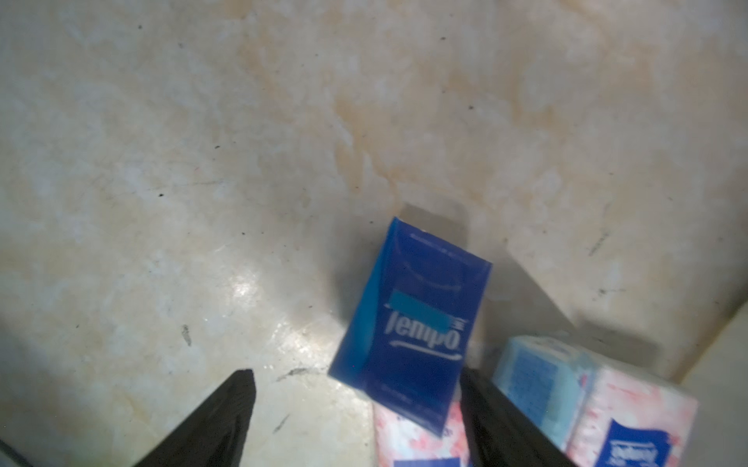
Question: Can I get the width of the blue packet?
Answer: 50 millimetres wide.

